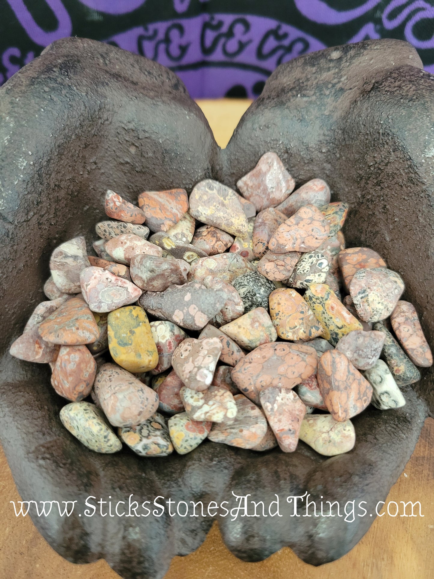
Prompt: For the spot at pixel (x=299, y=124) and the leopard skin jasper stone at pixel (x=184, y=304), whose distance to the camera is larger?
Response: The spot at pixel (x=299, y=124).

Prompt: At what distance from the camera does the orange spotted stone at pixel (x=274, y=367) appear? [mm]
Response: Approximately 173 mm.

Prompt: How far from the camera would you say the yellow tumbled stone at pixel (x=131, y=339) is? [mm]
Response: Approximately 175 mm.

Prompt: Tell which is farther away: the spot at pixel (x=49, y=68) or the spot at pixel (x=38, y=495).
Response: The spot at pixel (x=49, y=68).

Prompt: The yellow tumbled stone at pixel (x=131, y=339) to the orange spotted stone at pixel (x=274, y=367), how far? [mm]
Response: Approximately 49 mm.

